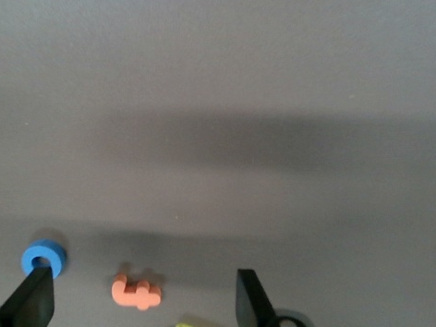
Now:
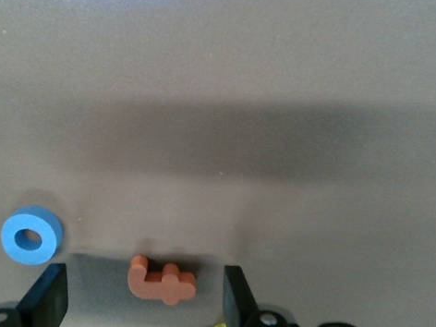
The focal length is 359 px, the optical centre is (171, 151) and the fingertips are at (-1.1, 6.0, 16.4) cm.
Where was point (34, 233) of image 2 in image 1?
[45, 259]
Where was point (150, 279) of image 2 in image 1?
[127, 291]
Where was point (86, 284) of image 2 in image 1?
[82, 295]
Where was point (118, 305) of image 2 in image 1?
[105, 310]
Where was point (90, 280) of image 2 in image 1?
[85, 292]
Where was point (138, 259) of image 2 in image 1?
[119, 276]
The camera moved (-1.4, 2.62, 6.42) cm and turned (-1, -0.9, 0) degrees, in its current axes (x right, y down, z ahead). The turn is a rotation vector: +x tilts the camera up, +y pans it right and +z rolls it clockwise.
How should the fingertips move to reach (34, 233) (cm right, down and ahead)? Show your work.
Same point in image 1: (45, 259)
Lens distortion: small
Corrected for the turn = (45, 259) rotated by (1, 0.9, 0) degrees = (52, 252)
Disparity in y = 252 - 233 = 19 px
Pixels from centre = 252 - 151 = 101 px
Depth = (focal length * move down - pixels from centre * move ahead) / disparity = (359 * 2.62 - 101 * 6.42) / 19 = (940.58 - 648.42) / 19 = 292.16 / 19 = 15.4 cm
Right of the camera = (x - centre x) * depth / focal length = (34 - 171) * 15.4 / 359 = -5.9 cm
Down from the camera = (y - centre y) * depth / focal length = (233 - 151) * 15.4 / 359 = 3.5 cm
From the fingertips = (right, down, depth) - fingertips = (-5.9, 3.5, 15.4) - (-1.1, 6.0, 16.4) = (-4.8, -2.5, -1.0) cm
Would closing now pinch that exact spot? no
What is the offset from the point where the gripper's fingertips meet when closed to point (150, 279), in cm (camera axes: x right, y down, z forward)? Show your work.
Same point in image 1: (127, 291)
Lens distortion: small
Corrected for the turn = (127, 291) rotated by (1, 0.9, 0) degrees = (133, 284)
Disparity in x = 133 - 150 = -17 px
Pixels from centre = 133 - 171 = -38 px
Depth = (focal length * move right - pixels from centre * move ahead) / disparity = (359 * (-1.4) - (-38) * 6.42) / (-17) = (-502.6 - (-243.96)) / (-17) = -258.64 / (-17) = 15.2 cm
Right of the camera = (x - centre x) * depth / focal length = (150 - 171) * 15.2 / 359 = -0.9 cm
Down from the camera = (y - centre y) * depth / focal length = (279 - 151) * 15.2 / 359 = 5.4 cm
From the fingertips = (right, down, depth) - fingertips = (-0.9, 5.4, 15.2) - (-1.1, 6.0, 16.4) = (0.2, -0.6, -1.2) cm
Would closing now pinch that exact spot? yes
